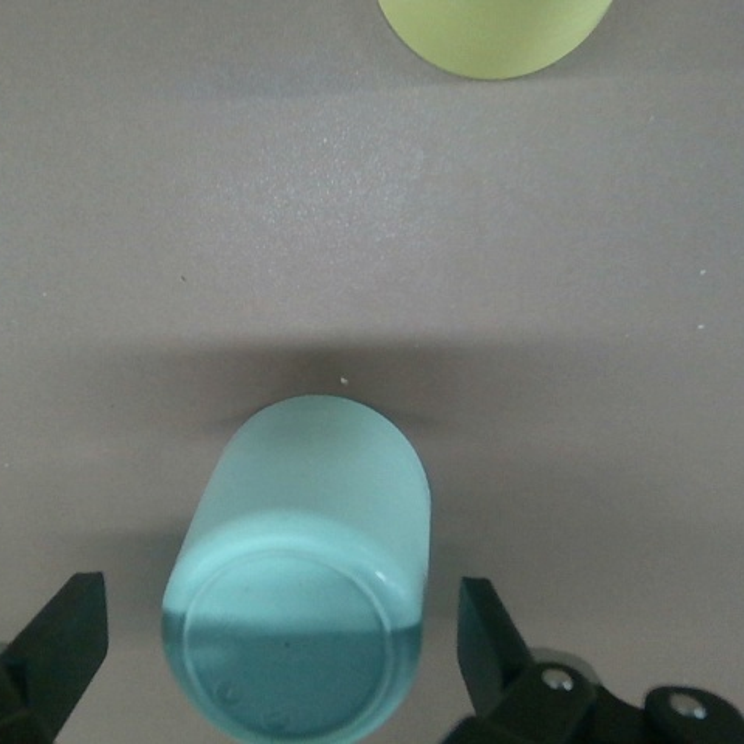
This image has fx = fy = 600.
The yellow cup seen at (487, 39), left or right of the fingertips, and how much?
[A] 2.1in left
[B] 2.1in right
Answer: B
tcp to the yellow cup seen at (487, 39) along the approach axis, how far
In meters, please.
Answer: 0.014m
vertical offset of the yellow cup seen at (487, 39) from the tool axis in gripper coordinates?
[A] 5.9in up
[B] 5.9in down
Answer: A
